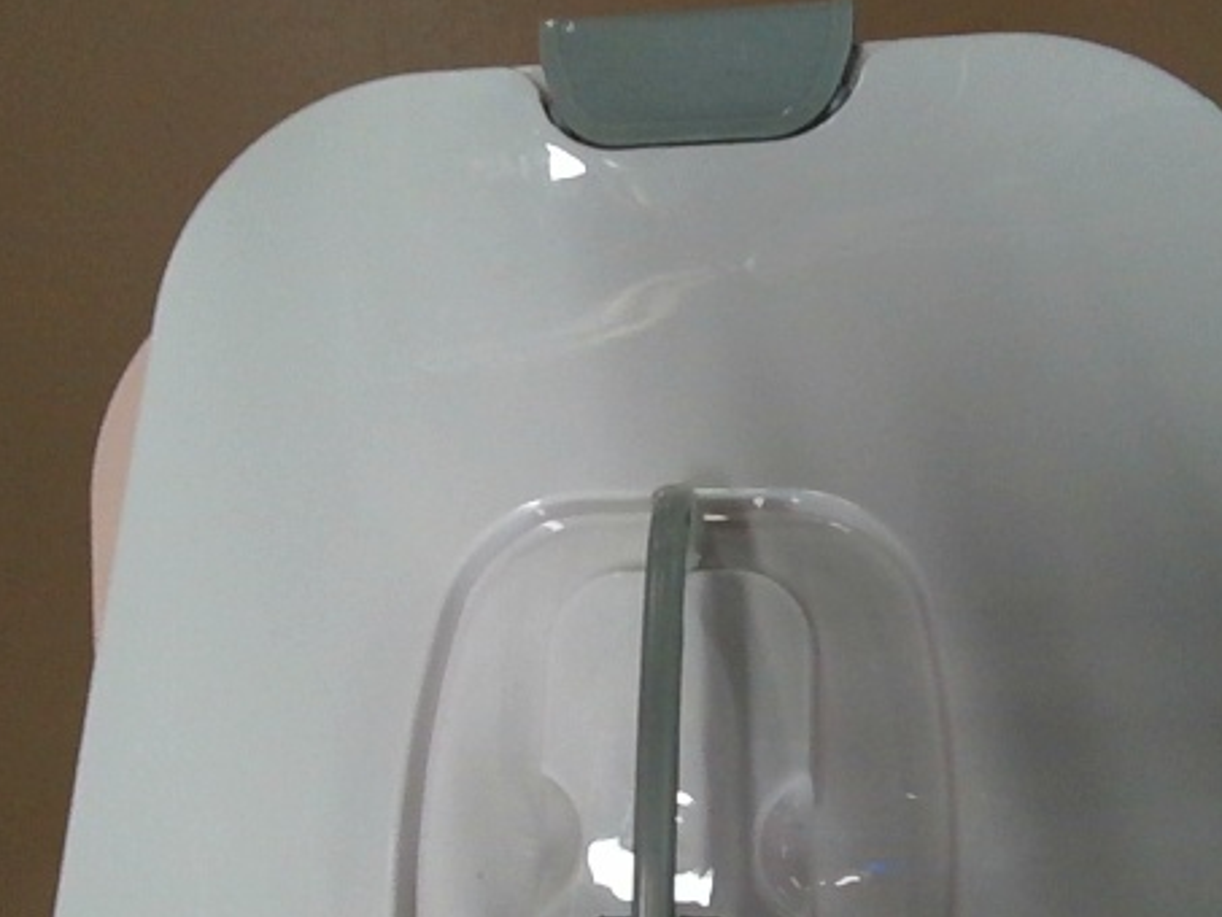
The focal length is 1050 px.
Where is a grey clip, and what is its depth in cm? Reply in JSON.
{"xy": [756, 71], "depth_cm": 20.1}
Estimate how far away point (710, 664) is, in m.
0.186
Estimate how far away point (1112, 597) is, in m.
0.184
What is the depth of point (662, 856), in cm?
15.2
